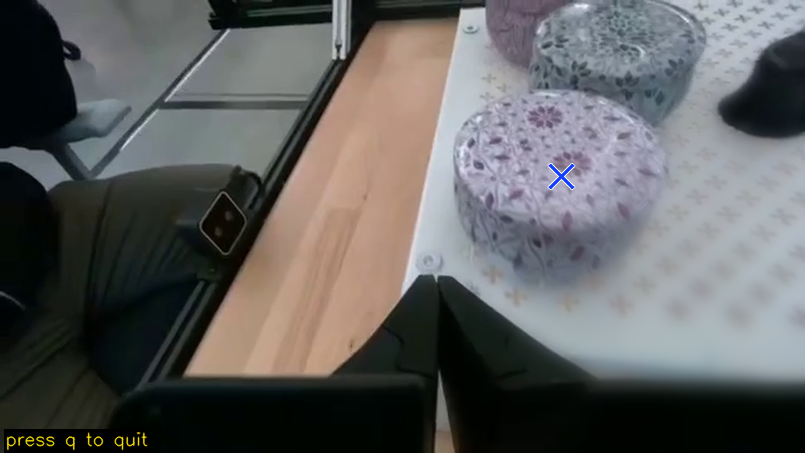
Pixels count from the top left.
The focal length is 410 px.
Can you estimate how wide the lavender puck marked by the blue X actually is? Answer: It's about 5.9 centimeters across.
